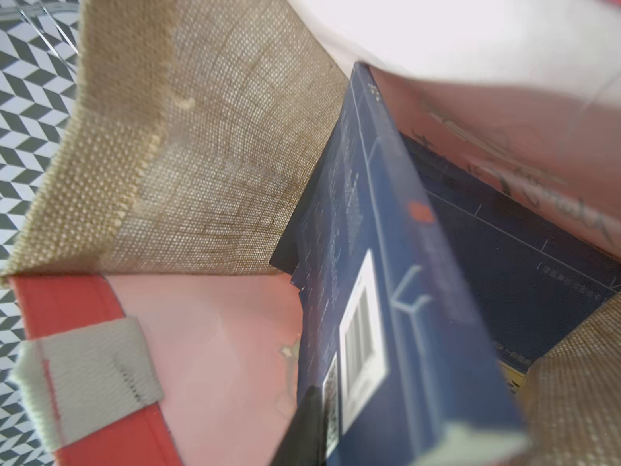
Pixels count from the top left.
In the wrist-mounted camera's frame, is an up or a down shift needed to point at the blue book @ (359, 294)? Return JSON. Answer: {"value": "up"}
